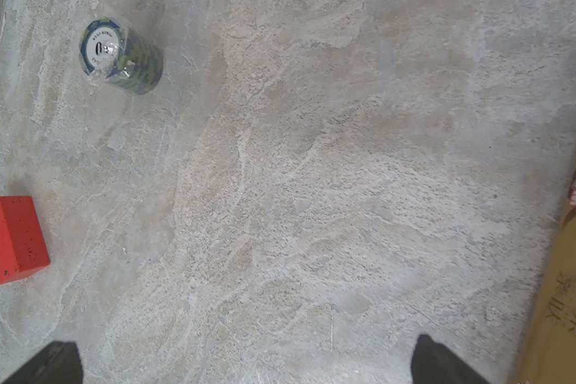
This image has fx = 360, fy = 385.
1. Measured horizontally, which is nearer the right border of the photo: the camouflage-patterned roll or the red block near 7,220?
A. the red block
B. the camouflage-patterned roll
B
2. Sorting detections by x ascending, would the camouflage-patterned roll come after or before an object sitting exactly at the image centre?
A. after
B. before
B
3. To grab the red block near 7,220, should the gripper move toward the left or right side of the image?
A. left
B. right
A
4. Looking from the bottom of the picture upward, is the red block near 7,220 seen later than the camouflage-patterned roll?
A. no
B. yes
A
